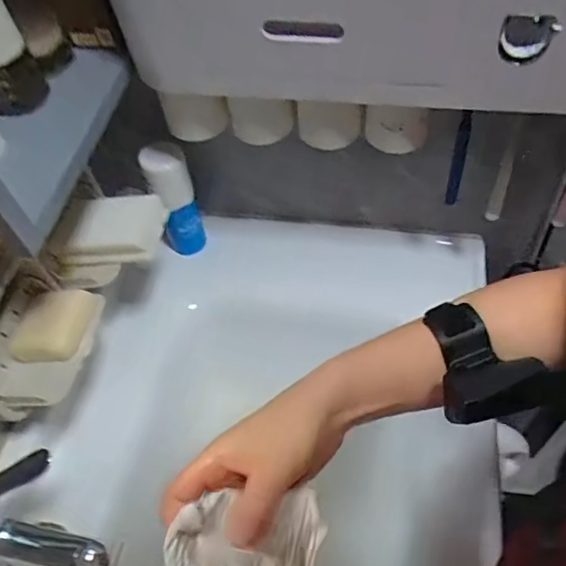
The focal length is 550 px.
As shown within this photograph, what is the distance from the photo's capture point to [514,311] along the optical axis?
388mm

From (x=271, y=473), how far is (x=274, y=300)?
0.42 metres

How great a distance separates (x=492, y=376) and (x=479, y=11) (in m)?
0.27

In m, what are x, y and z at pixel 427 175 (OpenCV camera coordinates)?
(0.169, -0.124, 0.633)

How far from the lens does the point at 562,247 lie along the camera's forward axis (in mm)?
701

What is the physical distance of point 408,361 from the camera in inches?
14.77

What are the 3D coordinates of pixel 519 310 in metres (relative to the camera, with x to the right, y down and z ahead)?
(0.171, 0.020, 0.386)

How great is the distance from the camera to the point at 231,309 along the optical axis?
2.491 feet

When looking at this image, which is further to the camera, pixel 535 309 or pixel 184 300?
pixel 184 300

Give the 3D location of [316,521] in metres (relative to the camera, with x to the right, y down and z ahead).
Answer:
(0.021, 0.143, 0.325)

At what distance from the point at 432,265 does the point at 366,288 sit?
98 millimetres

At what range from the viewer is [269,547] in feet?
1.02

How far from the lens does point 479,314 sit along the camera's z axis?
39.3 cm

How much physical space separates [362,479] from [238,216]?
0.41 metres

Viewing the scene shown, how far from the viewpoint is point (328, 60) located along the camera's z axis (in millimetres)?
467

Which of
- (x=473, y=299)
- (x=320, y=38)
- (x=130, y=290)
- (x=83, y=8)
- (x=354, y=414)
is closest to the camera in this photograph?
(x=354, y=414)

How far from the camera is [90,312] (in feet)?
1.79

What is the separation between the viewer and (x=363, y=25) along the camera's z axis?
0.43m

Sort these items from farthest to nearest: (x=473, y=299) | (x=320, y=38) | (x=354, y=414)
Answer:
(x=320, y=38), (x=473, y=299), (x=354, y=414)

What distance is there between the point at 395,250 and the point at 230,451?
0.47 metres

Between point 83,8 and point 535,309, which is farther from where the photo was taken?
point 83,8

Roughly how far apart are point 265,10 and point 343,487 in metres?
0.48

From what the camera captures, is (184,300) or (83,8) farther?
(184,300)
